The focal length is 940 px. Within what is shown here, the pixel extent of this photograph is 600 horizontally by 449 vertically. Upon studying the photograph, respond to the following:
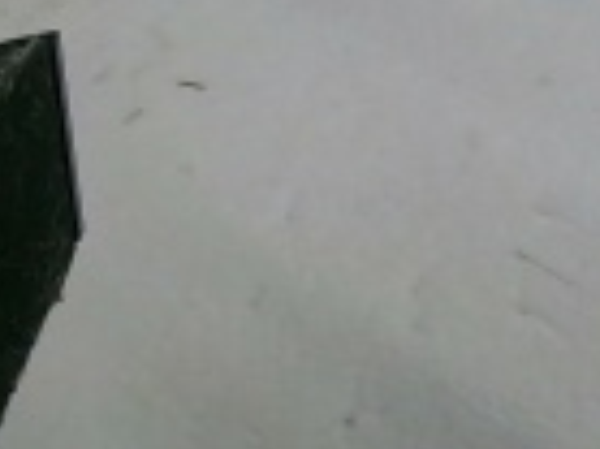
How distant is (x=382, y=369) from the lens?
15.7 centimetres

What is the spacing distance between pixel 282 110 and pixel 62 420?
0.074 meters

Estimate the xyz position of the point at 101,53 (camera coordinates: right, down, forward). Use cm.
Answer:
(-4.4, -3.8, 20.6)

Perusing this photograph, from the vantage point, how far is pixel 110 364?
0.532ft

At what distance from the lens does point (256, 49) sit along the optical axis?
20.2 cm

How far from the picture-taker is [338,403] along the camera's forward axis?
15.4 cm

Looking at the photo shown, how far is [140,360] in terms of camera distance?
16.2 centimetres

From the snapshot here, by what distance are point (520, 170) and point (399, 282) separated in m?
0.034

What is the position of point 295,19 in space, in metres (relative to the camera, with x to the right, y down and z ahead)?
(-0.001, -0.046, 0.206)

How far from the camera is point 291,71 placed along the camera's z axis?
7.78 inches

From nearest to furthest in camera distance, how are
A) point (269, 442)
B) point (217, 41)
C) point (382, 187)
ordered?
point (269, 442) → point (382, 187) → point (217, 41)

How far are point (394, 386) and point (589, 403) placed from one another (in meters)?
0.031

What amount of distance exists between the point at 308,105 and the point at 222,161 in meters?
0.022

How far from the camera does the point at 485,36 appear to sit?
0.197 m

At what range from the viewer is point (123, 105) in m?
0.197

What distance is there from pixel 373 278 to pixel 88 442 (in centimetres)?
5.4

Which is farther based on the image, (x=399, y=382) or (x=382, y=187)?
(x=382, y=187)

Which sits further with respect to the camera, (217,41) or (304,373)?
(217,41)

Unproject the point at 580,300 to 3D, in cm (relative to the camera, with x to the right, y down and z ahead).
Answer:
(4.8, 1.3, 16.0)

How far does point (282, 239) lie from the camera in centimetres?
17.3

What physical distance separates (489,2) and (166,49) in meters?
0.072

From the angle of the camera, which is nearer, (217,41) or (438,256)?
(438,256)

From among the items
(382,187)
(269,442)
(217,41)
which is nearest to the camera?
(269,442)
